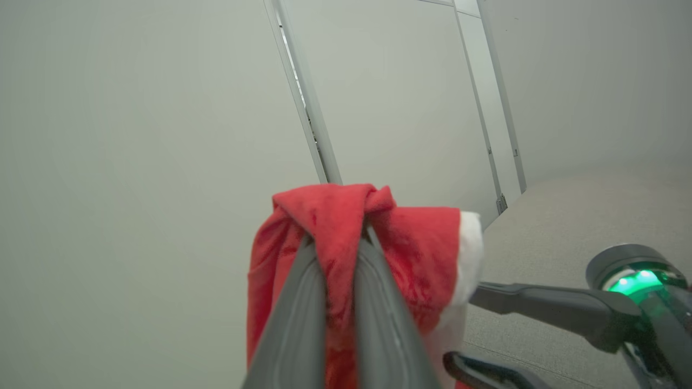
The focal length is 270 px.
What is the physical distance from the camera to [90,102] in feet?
1.460

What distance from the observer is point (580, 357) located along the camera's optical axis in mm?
346

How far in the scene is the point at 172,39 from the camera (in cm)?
53.0

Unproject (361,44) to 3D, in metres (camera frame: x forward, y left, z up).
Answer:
(0.846, -0.051, 0.461)

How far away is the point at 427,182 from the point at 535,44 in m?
0.697

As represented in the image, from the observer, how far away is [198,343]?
52.9cm

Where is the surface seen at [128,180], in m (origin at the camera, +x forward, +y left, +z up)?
(0.476, 0.402, 0.013)

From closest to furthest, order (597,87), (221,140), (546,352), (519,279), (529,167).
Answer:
(546,352) < (519,279) < (221,140) < (597,87) < (529,167)

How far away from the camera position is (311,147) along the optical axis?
2.400ft

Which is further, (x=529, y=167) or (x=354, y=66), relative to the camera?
(x=529, y=167)

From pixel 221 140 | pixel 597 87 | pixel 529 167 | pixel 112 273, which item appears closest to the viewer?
pixel 112 273

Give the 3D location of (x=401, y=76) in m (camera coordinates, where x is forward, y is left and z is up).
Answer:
(0.970, -0.208, 0.407)

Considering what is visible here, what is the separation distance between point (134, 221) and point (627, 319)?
2.080 ft

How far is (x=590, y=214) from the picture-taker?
67.4 centimetres

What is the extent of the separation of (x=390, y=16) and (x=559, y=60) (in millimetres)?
672

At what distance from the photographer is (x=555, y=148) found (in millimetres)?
1081

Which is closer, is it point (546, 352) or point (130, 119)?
point (546, 352)

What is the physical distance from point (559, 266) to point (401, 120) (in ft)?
2.110

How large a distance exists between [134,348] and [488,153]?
152.8 centimetres

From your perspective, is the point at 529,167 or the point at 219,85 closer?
the point at 219,85

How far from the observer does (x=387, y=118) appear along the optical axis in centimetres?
91.4

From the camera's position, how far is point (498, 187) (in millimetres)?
1385

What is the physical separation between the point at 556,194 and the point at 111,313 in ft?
3.995
